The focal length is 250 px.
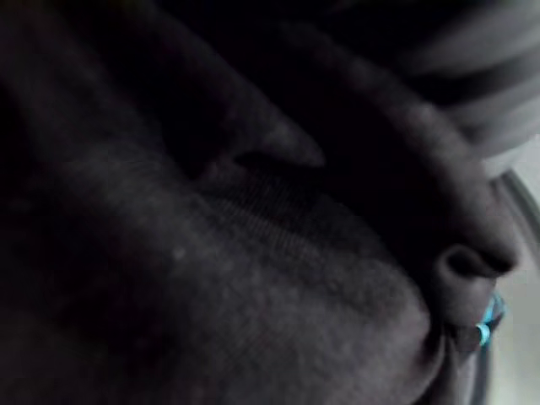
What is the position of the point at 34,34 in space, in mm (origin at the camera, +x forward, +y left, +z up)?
(57, 55, 40)

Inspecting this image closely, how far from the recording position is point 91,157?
5.2 centimetres

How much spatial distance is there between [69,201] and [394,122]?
6.4 centimetres

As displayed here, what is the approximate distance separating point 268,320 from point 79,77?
71mm

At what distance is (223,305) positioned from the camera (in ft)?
0.165

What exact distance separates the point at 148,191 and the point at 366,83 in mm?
47

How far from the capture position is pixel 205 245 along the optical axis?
2.02 inches

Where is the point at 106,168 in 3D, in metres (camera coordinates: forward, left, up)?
(0.052, 0.034, 0.009)

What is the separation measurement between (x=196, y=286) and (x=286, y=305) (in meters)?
0.026

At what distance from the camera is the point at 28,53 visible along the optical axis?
55mm

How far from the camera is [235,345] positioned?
0.188 feet

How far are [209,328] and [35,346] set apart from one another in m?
0.027

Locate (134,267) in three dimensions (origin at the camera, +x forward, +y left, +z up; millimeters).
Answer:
(47, 26, -10)

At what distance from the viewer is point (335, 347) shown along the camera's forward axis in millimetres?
66

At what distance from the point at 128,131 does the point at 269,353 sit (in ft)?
0.201

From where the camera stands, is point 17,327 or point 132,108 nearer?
point 17,327

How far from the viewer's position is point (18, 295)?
0.042m

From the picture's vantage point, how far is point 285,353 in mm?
63

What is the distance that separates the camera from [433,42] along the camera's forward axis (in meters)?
0.038
